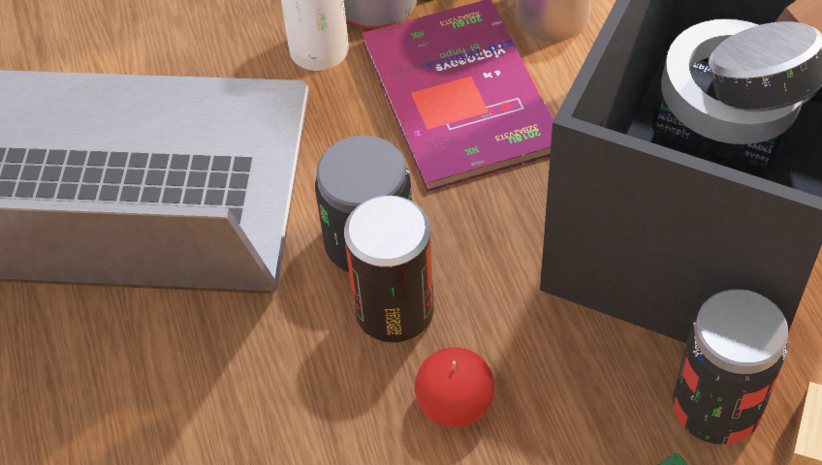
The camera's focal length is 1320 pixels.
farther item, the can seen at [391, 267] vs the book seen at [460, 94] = The book
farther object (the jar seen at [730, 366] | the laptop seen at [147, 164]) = The laptop
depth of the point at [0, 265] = 1089 mm
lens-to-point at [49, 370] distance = 1088 mm
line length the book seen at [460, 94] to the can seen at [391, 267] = 284 mm
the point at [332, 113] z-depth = 1235 mm
